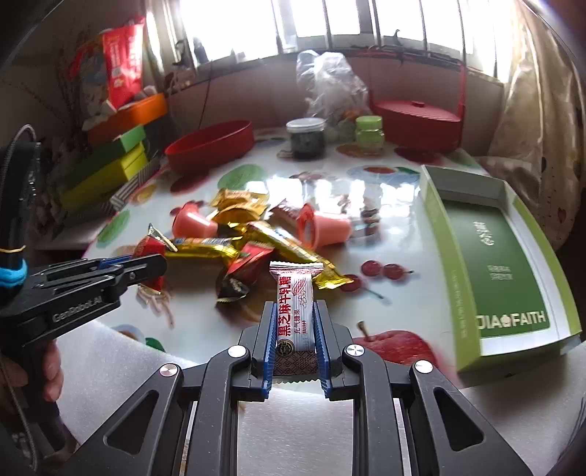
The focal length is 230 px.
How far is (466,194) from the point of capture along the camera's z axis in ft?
0.78

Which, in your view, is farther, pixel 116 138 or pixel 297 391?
pixel 116 138

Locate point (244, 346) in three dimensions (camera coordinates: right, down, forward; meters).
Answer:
(-0.019, 0.038, 0.081)

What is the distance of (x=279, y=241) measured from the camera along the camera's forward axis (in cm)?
19.7

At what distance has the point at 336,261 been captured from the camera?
8.03 inches

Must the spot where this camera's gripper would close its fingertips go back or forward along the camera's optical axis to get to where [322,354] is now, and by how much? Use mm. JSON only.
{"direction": "back", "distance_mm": 51}

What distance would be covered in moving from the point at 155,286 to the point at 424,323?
217 millimetres

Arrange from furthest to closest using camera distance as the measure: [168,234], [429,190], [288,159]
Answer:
[288,159], [168,234], [429,190]

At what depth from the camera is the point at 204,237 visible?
230mm

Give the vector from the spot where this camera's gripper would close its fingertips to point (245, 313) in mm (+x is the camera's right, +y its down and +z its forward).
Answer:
(-40, 17, 51)

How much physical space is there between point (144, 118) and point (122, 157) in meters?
0.17

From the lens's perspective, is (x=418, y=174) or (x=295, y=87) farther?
(x=295, y=87)

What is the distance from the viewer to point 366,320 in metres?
0.16

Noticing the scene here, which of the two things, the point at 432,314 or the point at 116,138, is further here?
the point at 116,138

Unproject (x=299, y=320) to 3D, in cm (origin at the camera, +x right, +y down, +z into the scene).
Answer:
(0.4, 3.5, 10.7)

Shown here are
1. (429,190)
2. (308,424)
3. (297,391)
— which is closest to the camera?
(308,424)

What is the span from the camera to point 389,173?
30.8 cm

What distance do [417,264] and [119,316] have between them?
315 mm

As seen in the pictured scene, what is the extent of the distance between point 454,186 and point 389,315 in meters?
0.22

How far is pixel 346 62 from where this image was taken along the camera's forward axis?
351 millimetres

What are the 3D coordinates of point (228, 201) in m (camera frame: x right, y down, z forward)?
(-0.084, -0.062, 0.281)

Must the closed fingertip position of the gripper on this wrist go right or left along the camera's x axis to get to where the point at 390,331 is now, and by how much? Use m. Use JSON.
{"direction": "right", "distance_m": 0.072}

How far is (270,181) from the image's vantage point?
33.2cm

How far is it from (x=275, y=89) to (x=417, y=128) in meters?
0.41

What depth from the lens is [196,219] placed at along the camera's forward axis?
23.4 centimetres

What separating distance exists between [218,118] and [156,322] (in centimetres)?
64.1

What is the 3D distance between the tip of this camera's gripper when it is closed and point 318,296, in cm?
5.7
